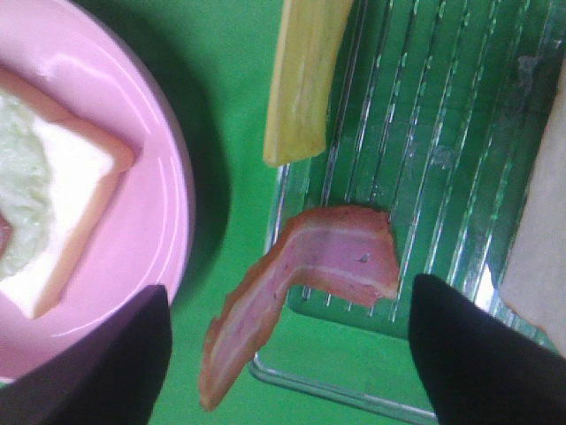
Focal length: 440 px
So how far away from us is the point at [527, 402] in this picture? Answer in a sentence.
From the lens, the point at [527, 402] is about 68 mm away.

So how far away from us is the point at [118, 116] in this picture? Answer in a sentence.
From the lens, the point at [118, 116] is about 227 mm away.

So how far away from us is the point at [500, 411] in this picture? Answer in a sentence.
From the lens, the point at [500, 411] is about 77 mm away.

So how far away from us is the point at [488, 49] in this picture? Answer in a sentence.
From the lens, the point at [488, 49] is about 199 mm away.

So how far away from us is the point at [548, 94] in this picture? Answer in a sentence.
From the lens, the point at [548, 94] is about 197 mm away.

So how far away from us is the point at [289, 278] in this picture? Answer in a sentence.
From the lens, the point at [289, 278] is about 188 mm away.

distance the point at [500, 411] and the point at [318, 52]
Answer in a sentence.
The point at [500, 411] and the point at [318, 52] sit about 126 mm from each other.

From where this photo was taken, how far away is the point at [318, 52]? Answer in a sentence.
The camera's distance to the point at [318, 52] comes out to 162 mm.

